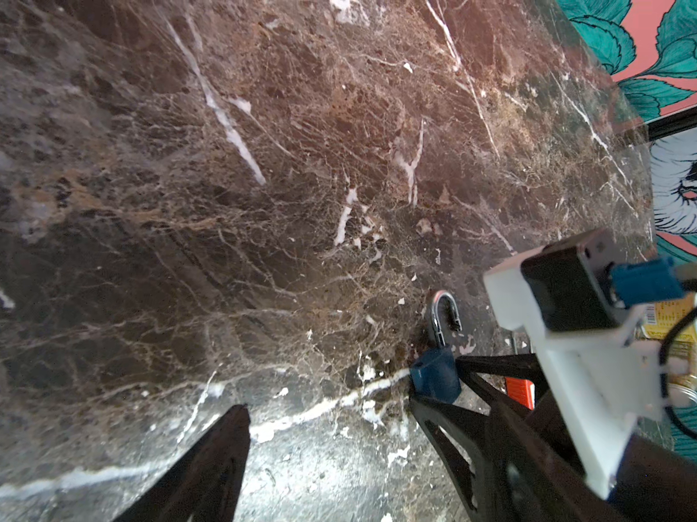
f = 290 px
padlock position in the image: (434, 373)
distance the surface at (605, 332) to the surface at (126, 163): 21 cm
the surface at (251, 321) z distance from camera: 16 cm
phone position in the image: Phone not visible
